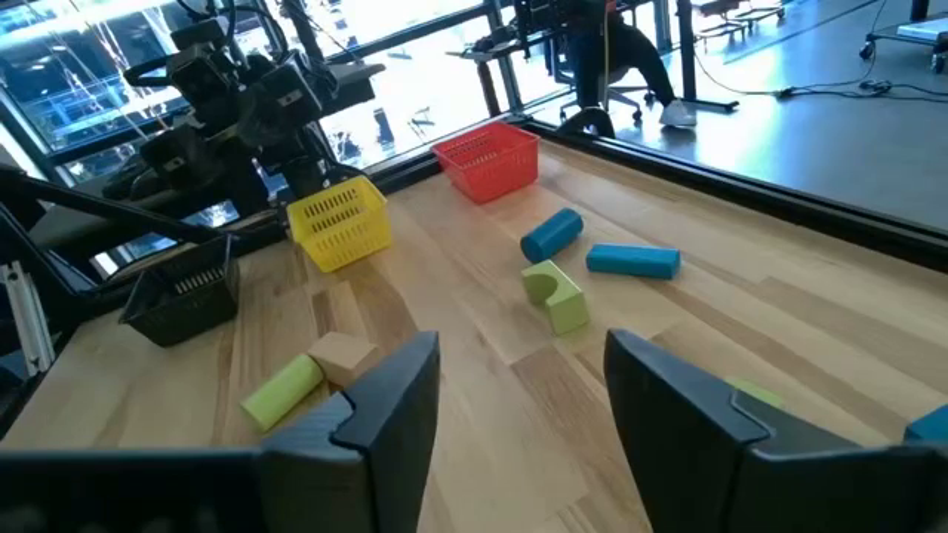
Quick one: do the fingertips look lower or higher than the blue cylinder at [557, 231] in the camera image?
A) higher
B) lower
B)
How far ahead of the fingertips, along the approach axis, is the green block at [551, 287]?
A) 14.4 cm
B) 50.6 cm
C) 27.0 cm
C)
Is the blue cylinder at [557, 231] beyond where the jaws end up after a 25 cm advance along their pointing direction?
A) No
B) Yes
B)
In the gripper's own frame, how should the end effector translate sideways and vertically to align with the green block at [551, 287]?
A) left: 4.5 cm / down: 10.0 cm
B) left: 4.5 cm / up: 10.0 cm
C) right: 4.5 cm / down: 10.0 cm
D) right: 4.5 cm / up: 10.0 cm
C)
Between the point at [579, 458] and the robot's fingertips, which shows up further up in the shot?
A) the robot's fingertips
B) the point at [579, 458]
A)
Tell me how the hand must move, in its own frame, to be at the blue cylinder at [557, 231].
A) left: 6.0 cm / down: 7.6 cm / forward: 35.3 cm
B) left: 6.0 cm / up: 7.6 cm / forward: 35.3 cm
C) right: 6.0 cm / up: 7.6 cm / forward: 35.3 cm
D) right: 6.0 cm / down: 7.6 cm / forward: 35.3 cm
D)
